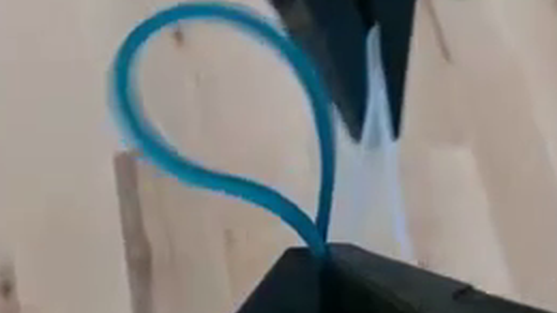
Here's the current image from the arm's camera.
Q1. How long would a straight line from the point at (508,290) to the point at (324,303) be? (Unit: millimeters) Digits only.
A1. 268

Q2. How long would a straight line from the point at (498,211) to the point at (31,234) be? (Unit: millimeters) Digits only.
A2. 221

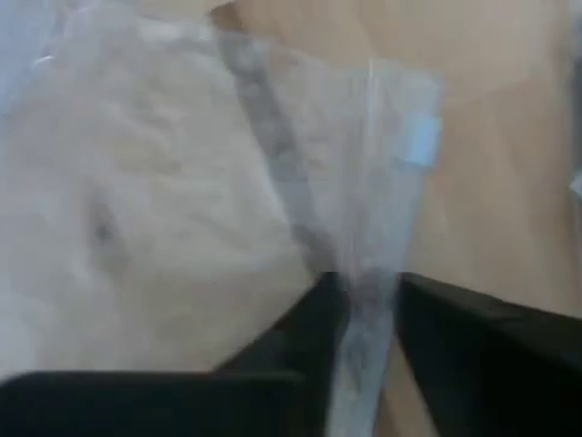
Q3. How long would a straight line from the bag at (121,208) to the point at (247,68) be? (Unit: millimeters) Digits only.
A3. 54

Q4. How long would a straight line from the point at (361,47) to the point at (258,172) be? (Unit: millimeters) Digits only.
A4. 49

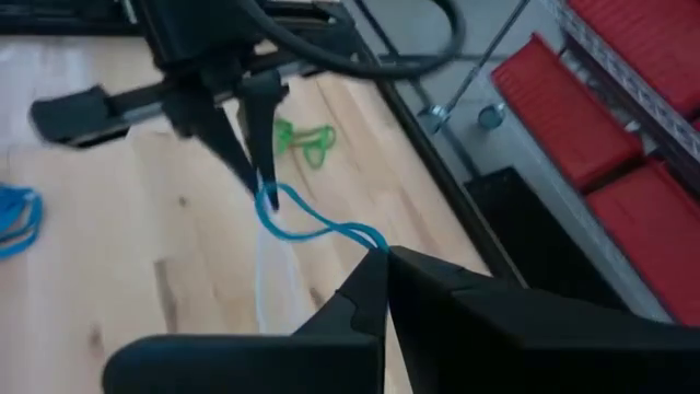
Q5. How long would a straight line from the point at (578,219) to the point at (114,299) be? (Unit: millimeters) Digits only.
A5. 1253

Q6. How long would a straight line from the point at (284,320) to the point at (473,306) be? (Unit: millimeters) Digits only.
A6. 312

